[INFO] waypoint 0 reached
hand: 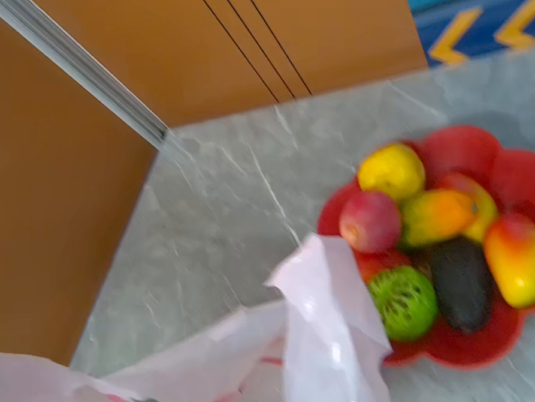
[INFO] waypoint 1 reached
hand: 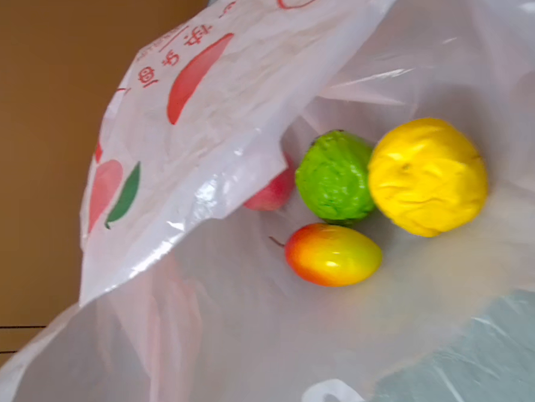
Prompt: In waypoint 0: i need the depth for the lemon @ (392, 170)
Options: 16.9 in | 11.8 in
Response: 16.9 in

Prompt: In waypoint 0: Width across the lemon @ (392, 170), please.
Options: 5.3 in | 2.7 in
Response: 2.7 in

